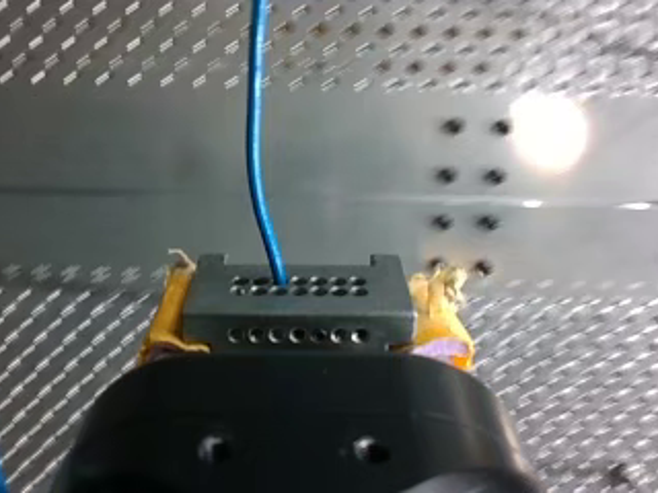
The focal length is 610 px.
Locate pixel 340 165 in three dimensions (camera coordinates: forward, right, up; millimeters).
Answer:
(397, 7, 52)

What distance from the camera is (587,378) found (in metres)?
0.44

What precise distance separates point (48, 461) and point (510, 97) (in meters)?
0.41

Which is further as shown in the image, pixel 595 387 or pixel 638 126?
pixel 595 387

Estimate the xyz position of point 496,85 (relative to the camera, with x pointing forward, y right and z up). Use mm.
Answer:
(388, 103, 100)

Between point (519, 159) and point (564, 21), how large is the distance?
0.276 ft

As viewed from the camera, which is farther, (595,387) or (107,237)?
(595,387)

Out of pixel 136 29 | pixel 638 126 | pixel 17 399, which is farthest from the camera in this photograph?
pixel 17 399

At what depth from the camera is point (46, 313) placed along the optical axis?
1.360 feet

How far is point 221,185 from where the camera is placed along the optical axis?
15.65 inches

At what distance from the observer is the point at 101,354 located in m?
0.42

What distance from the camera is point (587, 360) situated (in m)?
0.44

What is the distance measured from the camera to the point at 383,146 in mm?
396

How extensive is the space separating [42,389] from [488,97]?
1.186ft

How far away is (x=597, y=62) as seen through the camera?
38.7 cm

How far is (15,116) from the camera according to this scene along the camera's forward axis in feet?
1.25

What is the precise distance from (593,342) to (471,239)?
115 millimetres
